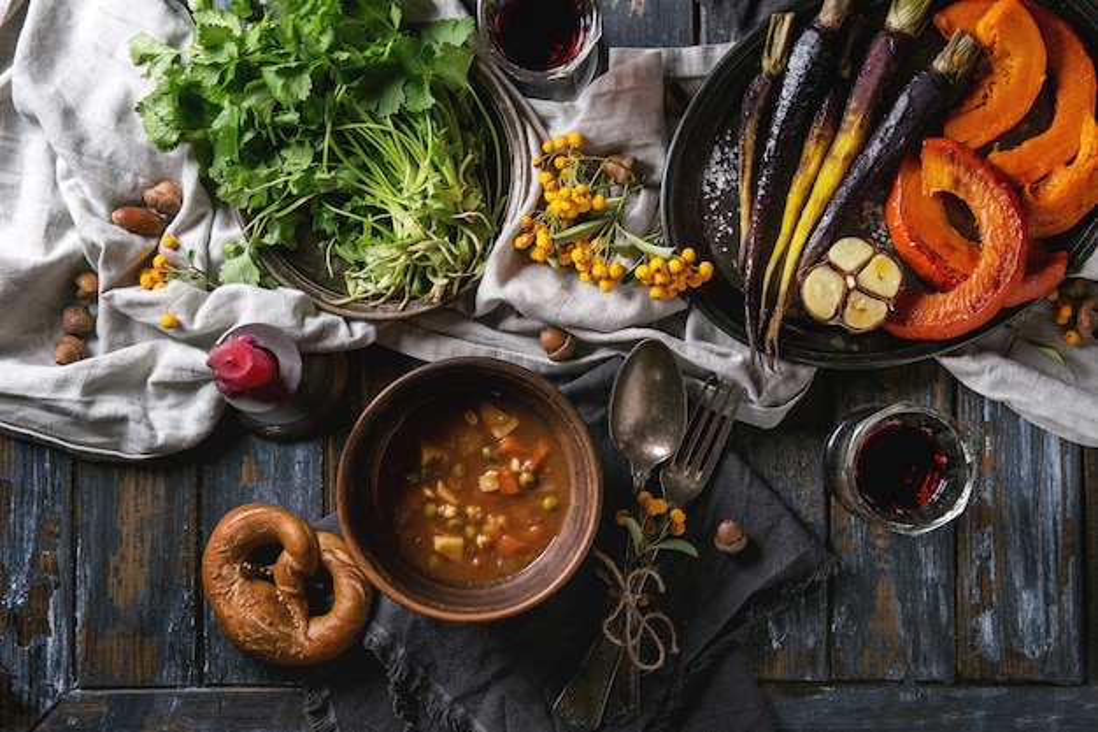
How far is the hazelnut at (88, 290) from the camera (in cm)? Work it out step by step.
Edges: (87, 271), (87, 305)
Physical size: about 2.2 cm
Apparent size = 305 - 271 = 34 px
Focal length: about 1400 px
Distance from the camera = focal length * physical size / apparent size = 1400 * 2.2 / 34 = 90.6 cm
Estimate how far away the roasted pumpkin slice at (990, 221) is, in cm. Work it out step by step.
Edges: (953, 141), (911, 340)
Physical size: about 11.7 cm
Apparent size = sqrt((953 - 911)^2 + (340 - 141)^2) = 203 px
Distance from the camera = focal length * physical size / apparent size = 1400 * 11.7 / 203 = 80.7 cm
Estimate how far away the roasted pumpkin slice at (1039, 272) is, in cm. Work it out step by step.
Edges: (1035, 243), (1007, 308)
Physical size: about 4.2 cm
Apparent size = sqrt((1035 - 1007)^2 + (308 - 243)^2) = 71 px
Distance from the camera = focal length * physical size / apparent size = 1400 * 4.2 / 71 = 82.8 cm
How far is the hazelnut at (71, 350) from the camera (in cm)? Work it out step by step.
Edges: (52, 352), (89, 352)
Physical size: about 2.3 cm
Apparent size = 89 - 52 = 37 px
Distance from the camera = focal length * physical size / apparent size = 1400 * 2.3 / 37 = 87.0 cm
